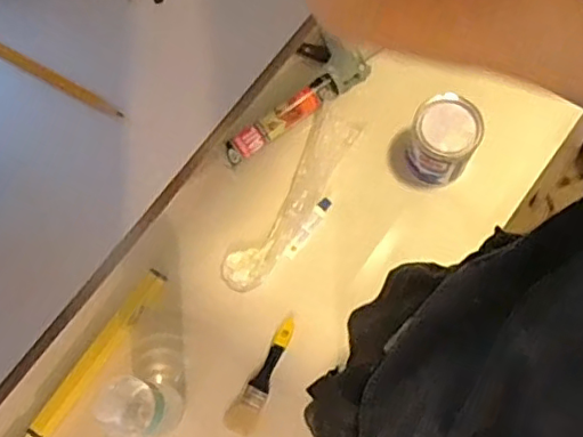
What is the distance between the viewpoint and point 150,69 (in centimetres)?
44.4

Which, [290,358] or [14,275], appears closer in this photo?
[14,275]

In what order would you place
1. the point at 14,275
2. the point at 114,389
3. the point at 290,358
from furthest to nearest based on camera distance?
the point at 290,358, the point at 114,389, the point at 14,275

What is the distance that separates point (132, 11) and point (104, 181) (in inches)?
4.66

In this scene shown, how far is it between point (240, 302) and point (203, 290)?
5.9cm

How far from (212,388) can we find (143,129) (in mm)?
612

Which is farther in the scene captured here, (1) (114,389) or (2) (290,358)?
(2) (290,358)

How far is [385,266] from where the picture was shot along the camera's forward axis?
1014 mm

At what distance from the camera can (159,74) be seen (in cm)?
44.4

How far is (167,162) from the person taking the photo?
0.439 metres

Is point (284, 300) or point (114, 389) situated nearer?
point (114, 389)

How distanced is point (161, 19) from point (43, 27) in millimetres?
78

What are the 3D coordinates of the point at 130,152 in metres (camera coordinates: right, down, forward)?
(-0.107, -0.044, 0.436)

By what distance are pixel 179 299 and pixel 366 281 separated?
289mm

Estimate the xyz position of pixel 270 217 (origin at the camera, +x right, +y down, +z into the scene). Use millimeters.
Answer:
(-32, -2, 1028)

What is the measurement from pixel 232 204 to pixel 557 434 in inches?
32.65

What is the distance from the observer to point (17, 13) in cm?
44.2

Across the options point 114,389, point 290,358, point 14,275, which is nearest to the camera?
point 14,275

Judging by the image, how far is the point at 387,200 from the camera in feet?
3.368

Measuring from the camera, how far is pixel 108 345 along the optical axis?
0.976m

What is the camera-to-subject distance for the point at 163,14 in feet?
1.463

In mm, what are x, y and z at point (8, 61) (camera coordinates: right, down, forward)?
(-188, -104, 437)

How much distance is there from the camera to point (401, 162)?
1.019m
